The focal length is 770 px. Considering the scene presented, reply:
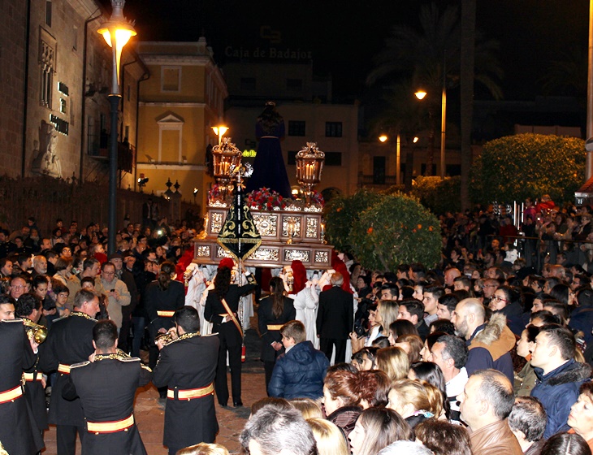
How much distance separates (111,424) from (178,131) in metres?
44.3

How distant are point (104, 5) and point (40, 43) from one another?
36.7 ft

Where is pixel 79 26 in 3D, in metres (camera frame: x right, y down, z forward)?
(-8.91, -8.24, 31.45)

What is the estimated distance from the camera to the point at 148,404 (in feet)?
34.7

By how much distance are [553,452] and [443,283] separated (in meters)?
9.72

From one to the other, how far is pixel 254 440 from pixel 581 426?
2.12 m

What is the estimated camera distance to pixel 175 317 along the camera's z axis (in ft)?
23.4

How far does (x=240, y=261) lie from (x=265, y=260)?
1303mm

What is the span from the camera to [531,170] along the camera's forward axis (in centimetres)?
2677

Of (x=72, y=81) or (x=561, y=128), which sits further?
(x=561, y=128)

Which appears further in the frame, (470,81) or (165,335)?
(470,81)

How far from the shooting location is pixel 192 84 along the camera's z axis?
49.1 m

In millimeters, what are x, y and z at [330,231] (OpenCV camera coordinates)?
(1052, 114, 23938)

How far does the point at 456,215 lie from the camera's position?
2680 centimetres

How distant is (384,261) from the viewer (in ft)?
53.7

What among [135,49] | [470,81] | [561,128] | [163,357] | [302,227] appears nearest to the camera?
[163,357]

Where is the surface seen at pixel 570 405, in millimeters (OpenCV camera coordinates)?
(1936, 1253, 5418)

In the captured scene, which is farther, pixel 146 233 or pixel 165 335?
pixel 146 233

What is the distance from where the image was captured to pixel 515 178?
2708 centimetres

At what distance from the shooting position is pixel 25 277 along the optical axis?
9.66m

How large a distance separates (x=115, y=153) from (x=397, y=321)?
6.32 m

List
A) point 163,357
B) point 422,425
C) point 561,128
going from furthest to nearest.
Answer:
point 561,128 > point 163,357 > point 422,425

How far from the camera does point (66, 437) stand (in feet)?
24.8
